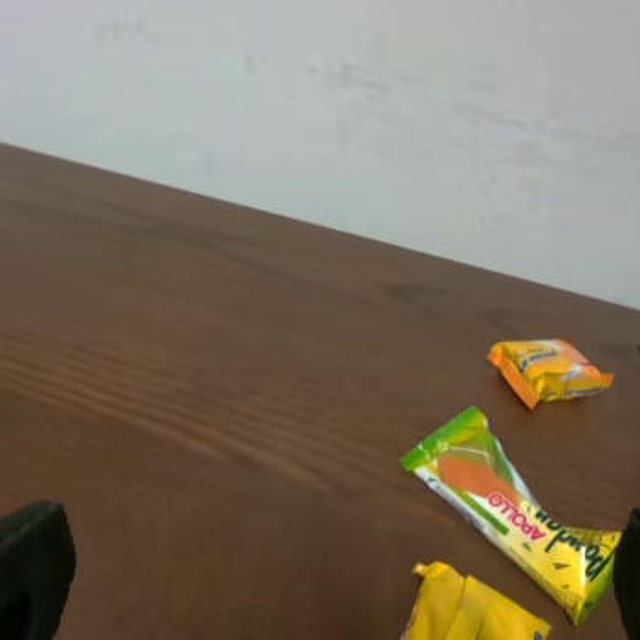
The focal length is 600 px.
What's the end-to-end length of the yellow packet seen at (549, 373) (mm)? Roughly is fine.
Answer:
72 millimeters.
depth of the yellow packet seen at (549, 373)
Report lengths in mm. Roughly is fine.
Answer:
422 millimeters.
